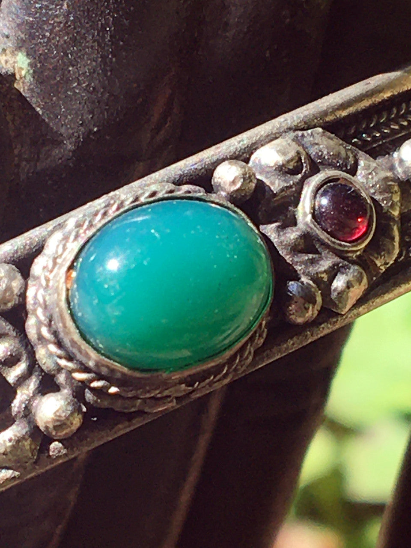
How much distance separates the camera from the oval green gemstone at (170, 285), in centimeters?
approximately 6.6 centimeters
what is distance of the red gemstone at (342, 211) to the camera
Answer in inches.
approximately 2.8 inches
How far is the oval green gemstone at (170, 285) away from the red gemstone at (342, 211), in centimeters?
approximately 1.4 centimeters
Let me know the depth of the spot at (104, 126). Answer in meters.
approximately 0.075 meters
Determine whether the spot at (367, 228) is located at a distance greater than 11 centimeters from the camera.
no
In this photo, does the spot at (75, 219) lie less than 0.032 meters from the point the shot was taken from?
no
